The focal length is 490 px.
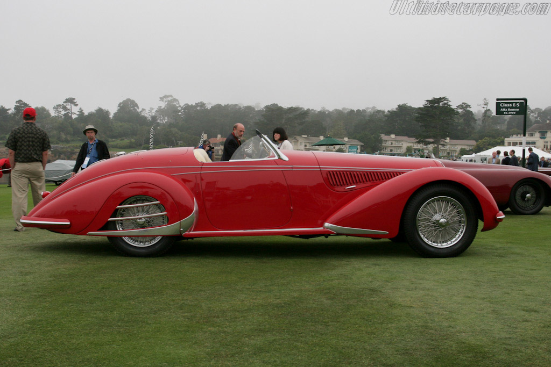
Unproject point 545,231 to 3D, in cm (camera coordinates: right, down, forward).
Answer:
(416, 74, 757)

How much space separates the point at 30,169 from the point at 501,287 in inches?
256

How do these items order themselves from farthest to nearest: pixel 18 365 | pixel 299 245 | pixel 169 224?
pixel 299 245
pixel 169 224
pixel 18 365

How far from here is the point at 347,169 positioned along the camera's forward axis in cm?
555

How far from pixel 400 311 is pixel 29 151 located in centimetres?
609

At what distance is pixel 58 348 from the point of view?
9.03 ft

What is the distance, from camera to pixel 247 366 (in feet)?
8.25

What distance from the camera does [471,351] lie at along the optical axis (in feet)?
8.91

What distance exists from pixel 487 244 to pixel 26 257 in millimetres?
5483

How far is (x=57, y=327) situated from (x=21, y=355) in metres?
0.45

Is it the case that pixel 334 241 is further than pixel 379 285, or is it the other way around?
pixel 334 241

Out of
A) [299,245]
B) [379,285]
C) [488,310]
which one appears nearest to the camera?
[488,310]

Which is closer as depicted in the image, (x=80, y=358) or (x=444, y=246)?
(x=80, y=358)

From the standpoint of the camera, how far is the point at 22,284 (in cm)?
414

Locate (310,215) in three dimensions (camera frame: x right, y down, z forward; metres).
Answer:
(0.39, 0.35, 5.38)

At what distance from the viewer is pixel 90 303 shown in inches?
141

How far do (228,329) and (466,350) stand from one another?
1398mm

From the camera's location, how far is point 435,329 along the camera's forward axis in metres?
3.07

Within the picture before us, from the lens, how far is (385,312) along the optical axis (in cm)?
340

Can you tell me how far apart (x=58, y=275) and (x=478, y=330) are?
11.7 ft

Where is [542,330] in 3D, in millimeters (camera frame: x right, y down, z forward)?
(1648, 909, 3037)

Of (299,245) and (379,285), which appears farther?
(299,245)

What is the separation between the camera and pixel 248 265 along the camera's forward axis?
5008 millimetres
